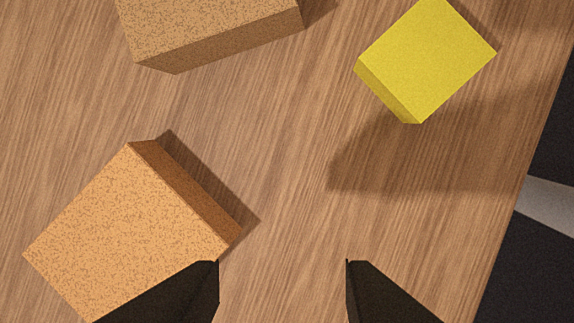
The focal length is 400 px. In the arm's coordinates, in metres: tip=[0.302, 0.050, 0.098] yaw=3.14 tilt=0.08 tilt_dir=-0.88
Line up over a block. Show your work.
Block: at (423, 59)
Spot straight below the gripper: (304, 208)
Gap right in the picture ≈ 0.062 m
Gap up in the picture ≈ 0.084 m
Picture right, in the arm's axes = (cos(yaw), sin(yaw)) = (cos(3.14), sin(3.14)) = (-1.000, 0.002)
Picture up, in the arm's axes = (-sin(yaw), cos(yaw)) = (-0.002, -1.000)
Move = gap right · picture right + gap up · picture up = 0.062 · (-1.000, 0.002) + 0.084 · (-0.002, -1.000) = (-0.062, -0.084) m
Target = tip + move = (0.302, 0.050) + (-0.062, -0.084) = (0.240, -0.034) m
Distance to move = √((-0.062)² + (-0.084)²) = 0.104 m
Already lined up (within 0.02 m)? 0.104 ≥ 0.02, so no
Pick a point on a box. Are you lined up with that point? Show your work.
Box: at (130, 231)
Spot straight below the gripper: (304, 208)
Gap right in the picture ≈ -0.093 m
Gap up in the picture ≈ -0.006 m
Picture right, in the arm's axes = (cos(yaw), sin(yaw)) = (cos(3.14), sin(3.14)) = (-1.000, 0.002)
Picture up, in the arm's axes = (-sin(yaw), cos(yaw)) = (-0.002, -1.000)
Move = gap right · picture right + gap up · picture up = -0.093 · (-1.000, 0.002) + (-0.006) · (-0.002, -1.000) = (0.093, 0.006) m
Target = tip + move = (0.302, 0.050) + (0.093, 0.006) = (0.395, 0.056) m
Distance to move = √(0.093² + 0.006²) = 0.093 m
Lined up (within 0.02 m)? 0.093 ≥ 0.02, so no
